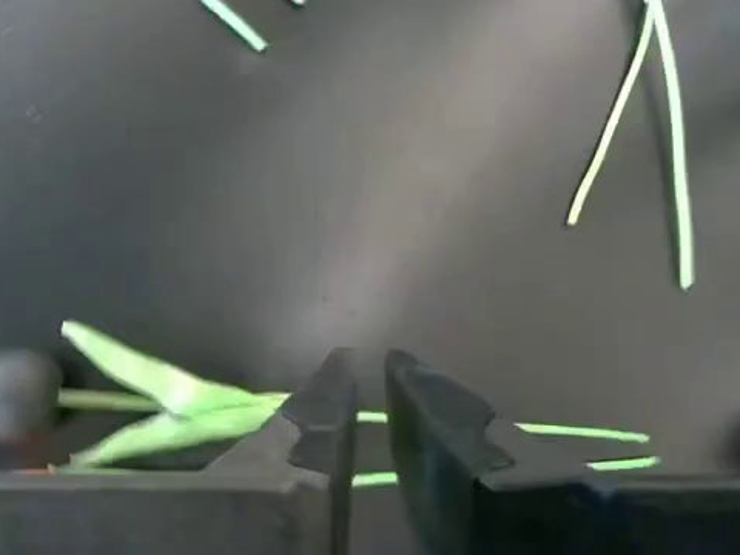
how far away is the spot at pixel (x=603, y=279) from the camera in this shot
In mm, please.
Approx. 290 millimetres.
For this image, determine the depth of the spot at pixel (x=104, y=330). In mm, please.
Approx. 212 millimetres.
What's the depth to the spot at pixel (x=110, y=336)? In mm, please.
Approx. 212 millimetres.
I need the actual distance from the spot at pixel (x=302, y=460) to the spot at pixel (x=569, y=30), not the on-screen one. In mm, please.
Approx. 326 millimetres.
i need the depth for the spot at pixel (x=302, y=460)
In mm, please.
Approx. 59 millimetres.
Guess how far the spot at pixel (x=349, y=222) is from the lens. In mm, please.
Approx. 251 millimetres.
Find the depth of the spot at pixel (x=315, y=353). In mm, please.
Approx. 238 millimetres.
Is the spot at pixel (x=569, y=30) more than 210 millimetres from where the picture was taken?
Yes.
